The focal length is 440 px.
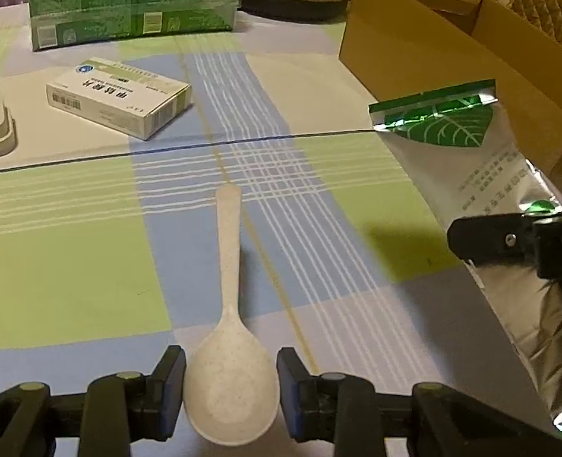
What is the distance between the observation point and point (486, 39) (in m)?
0.533

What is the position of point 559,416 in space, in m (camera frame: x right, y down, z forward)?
(0.120, 0.076, 0.148)

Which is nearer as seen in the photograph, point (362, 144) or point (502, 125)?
point (502, 125)

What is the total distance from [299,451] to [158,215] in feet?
0.596

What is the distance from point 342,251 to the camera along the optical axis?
12.01 inches

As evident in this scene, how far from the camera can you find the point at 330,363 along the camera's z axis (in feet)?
0.788

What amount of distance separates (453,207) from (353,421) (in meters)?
0.149

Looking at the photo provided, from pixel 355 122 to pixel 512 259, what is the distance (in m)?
0.298

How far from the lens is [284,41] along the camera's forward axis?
1.807 ft

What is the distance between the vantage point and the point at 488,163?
0.634 ft

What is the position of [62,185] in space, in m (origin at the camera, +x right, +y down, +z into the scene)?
(-0.163, -0.034, 0.303)

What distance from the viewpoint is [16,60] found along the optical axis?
42.9 cm

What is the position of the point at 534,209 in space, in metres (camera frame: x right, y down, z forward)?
(0.109, -0.009, 0.169)

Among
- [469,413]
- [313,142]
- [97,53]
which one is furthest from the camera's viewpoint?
[97,53]

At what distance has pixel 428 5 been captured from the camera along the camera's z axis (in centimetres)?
50.1

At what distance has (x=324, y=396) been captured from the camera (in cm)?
10.5

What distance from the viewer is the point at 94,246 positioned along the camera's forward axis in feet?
0.886

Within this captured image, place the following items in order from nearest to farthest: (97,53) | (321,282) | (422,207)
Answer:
(321,282) < (422,207) < (97,53)

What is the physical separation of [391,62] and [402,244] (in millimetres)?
217

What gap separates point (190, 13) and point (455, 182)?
431 millimetres

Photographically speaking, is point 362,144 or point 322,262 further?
point 362,144

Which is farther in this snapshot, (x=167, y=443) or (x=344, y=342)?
(x=344, y=342)

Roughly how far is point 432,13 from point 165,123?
26.2 centimetres
